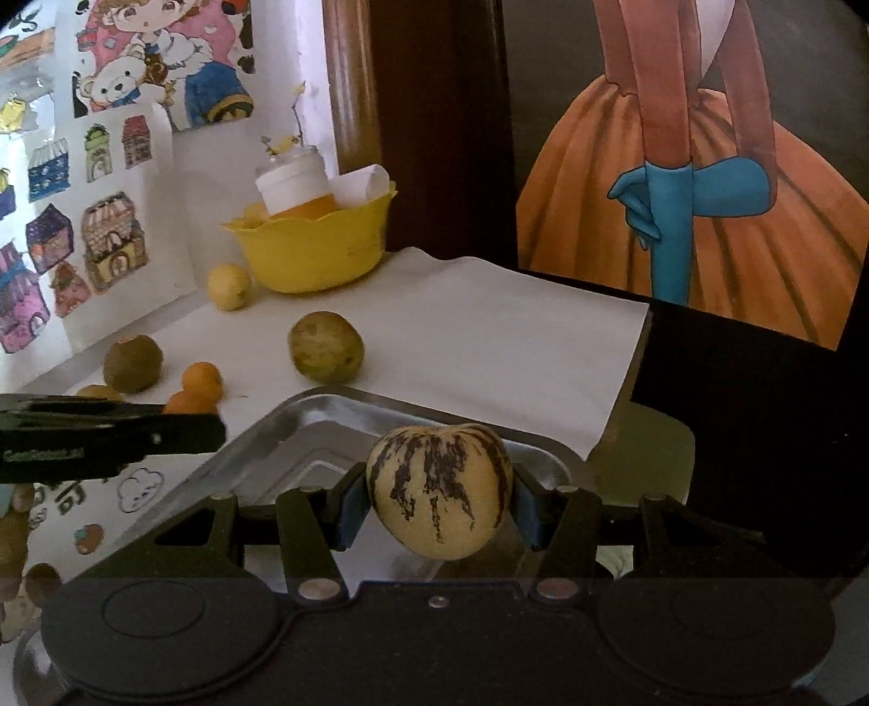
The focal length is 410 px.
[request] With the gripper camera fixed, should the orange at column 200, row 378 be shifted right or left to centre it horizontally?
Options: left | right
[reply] right
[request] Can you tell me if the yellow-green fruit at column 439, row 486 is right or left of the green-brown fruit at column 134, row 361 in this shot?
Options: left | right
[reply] right
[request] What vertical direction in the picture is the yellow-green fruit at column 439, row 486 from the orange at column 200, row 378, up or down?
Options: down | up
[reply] down
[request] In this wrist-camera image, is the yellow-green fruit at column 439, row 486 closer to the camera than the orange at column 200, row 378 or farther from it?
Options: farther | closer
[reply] closer
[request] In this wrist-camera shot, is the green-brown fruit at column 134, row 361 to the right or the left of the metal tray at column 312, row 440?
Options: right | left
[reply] left
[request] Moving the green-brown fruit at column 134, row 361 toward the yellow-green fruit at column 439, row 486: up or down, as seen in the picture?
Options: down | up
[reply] down
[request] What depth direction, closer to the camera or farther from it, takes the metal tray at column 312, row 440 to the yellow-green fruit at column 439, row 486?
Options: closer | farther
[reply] closer
